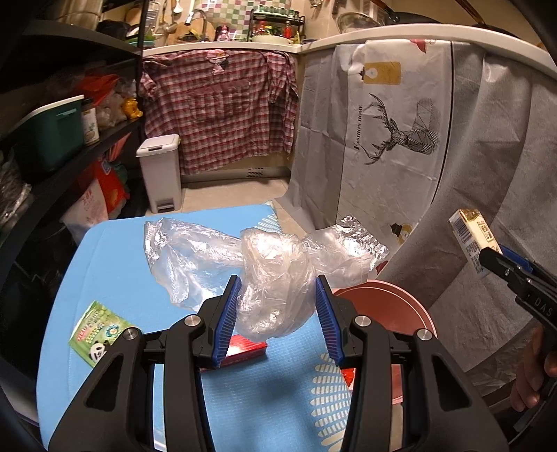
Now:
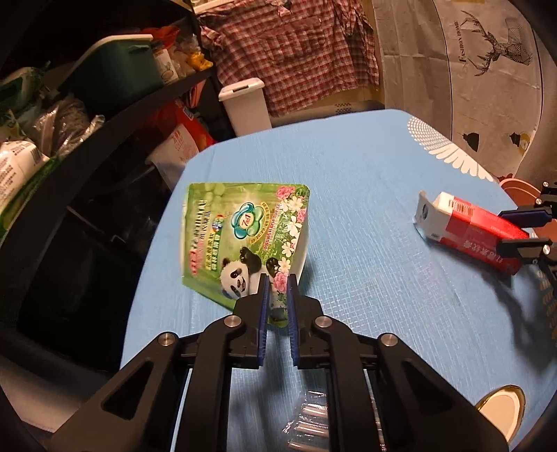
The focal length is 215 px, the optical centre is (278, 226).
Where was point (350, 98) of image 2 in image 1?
[262, 163]
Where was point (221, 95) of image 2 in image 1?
[139, 151]
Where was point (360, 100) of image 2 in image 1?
[272, 165]
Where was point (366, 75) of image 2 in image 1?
[282, 142]
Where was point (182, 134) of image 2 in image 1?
[93, 193]
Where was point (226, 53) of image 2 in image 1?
[157, 104]
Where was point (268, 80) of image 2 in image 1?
[186, 139]
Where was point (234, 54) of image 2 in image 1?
[163, 107]
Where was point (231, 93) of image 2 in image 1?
[147, 151]
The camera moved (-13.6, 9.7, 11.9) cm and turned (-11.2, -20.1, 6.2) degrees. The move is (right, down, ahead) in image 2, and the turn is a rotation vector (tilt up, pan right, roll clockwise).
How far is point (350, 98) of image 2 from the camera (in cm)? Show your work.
Same point in image 1: (262, 163)
Lens distortion: too large to triangulate
Depth by eye ≈ 101.5 cm
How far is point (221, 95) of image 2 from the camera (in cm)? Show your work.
Same point in image 1: (139, 151)
Lens distortion: too large to triangulate
Depth by eye ≈ 72.0 cm
